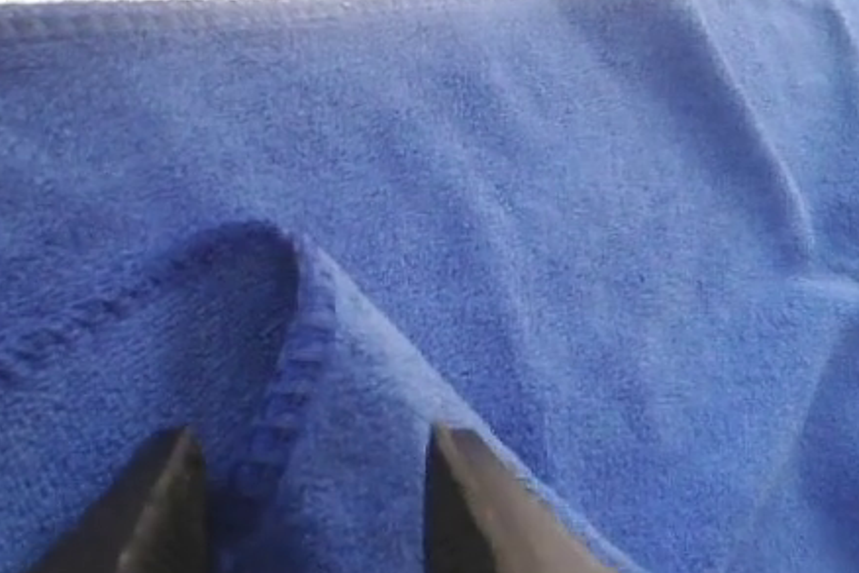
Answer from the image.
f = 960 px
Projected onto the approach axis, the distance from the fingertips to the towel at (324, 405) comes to 0.5 inches.
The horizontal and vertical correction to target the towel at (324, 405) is 0.1 inches to the right and 0.2 inches up.
